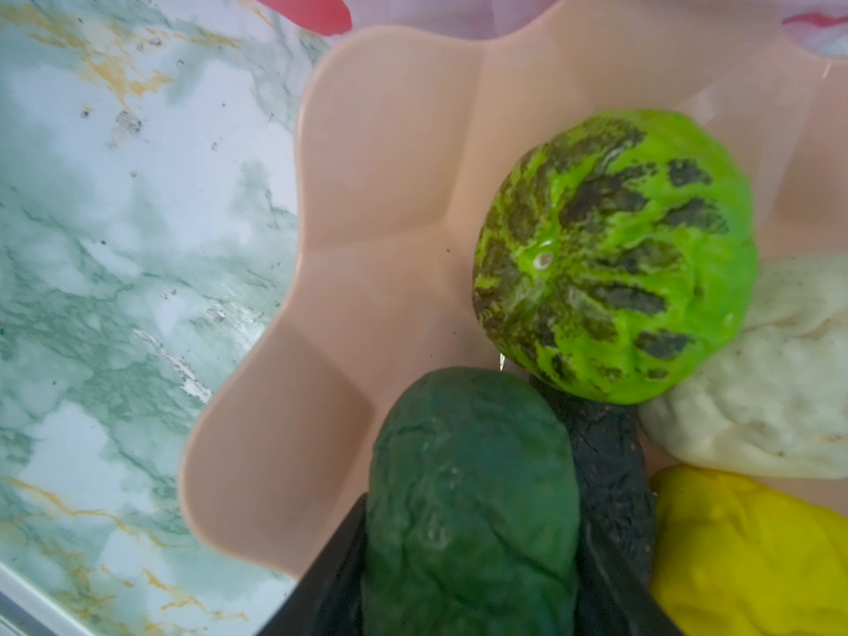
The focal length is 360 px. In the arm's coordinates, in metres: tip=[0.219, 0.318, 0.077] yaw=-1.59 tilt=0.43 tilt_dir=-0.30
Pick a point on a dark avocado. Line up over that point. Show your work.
Dark avocado: at (471, 505)
Going straight down, the gripper lands at: (457, 513)
Gap right in the image ~ 0.000 m
Gap up in the image ~ 0.018 m
Image right, in the arm's axes = (cos(yaw), sin(yaw)) = (cos(-1.59), sin(-1.59)) = (-0.019, -1.000)
Image up, in the arm's axes = (-sin(yaw), cos(yaw)) = (1.000, -0.019)
Move = gap right * image right + gap up * image up = 0.000 * (-0.019, -1.000) + 0.018 * (1.000, -0.019) = (0.018, 0.000) m
Goal = tip + move = (0.219, 0.318) + (0.018, 0.000) = (0.237, 0.318) m
Distance to move = sqrt(0.018**2 + 0.000**2) = 0.018 m
Lined up before moving (within 0.02 m)? 0.018 < 0.02, so yes
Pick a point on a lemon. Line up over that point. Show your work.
Lemon: at (754, 556)
Going straight down, the gripper lands at: (457, 513)
Gap right in the image ~ 0.082 m
Gap up in the image ~ -0.013 m
Image right, in the arm's axes = (cos(yaw), sin(yaw)) = (cos(-1.59), sin(-1.59)) = (-0.019, -1.000)
Image up, in the arm's axes = (-sin(yaw), cos(yaw)) = (1.000, -0.019)
Move = gap right * image right + gap up * image up = 0.082 * (-0.019, -1.000) + (-0.013) * (1.000, -0.019) = (-0.015, -0.082) m
Goal = tip + move = (0.219, 0.318) + (-0.015, -0.082) = (0.204, 0.236) m
Distance to move = sqrt((-0.015)**2 + (-0.082)**2) = 0.083 m
Lined up before moving (within 0.02 m)? 0.083 >= 0.02, so no
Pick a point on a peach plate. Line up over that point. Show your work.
Peach plate: at (394, 161)
Going straight down, the gripper lands at: (457, 513)
Gap right in the image ~ -0.016 m
Gap up in the image ~ 0.088 m
Image right, in the arm's axes = (cos(yaw), sin(yaw)) = (cos(-1.59), sin(-1.59)) = (-0.019, -1.000)
Image up, in the arm's axes = (-sin(yaw), cos(yaw)) = (1.000, -0.019)
Move = gap right * image right + gap up * image up = -0.016 * (-0.019, -1.000) + 0.088 * (1.000, -0.019) = (0.088, 0.014) m
Goal = tip + move = (0.219, 0.318) + (0.088, 0.014) = (0.307, 0.332) m
Distance to move = sqrt(0.088**2 + 0.014**2) = 0.089 m
Lined up before moving (within 0.02 m)? 0.089 >= 0.02, so no
